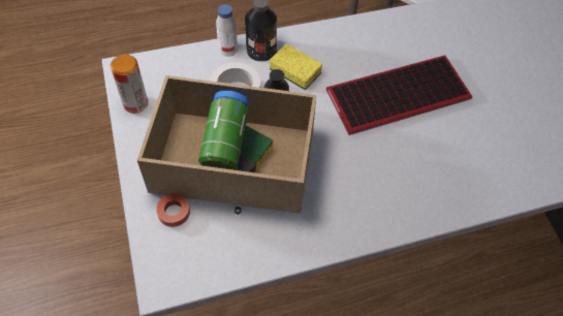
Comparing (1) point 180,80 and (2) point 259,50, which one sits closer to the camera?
(1) point 180,80

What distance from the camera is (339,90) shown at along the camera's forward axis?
4.389ft

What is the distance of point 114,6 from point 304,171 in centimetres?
194.6

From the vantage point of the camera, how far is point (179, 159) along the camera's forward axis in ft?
4.119

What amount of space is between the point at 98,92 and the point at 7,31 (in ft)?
1.750

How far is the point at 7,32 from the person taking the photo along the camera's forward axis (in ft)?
8.711

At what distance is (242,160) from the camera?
1191 mm

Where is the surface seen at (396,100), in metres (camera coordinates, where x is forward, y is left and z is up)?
(1.325, -0.251, 0.125)

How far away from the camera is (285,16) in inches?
107.81

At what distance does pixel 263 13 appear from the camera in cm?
130.1

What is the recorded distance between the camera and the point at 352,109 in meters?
1.310

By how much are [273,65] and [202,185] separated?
0.353 metres

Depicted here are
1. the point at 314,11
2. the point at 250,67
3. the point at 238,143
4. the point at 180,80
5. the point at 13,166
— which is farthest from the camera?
the point at 314,11

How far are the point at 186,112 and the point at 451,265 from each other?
1.226m

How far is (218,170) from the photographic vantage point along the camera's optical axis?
1106 millimetres

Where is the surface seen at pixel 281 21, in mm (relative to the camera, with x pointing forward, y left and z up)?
(2721, 0, 611)
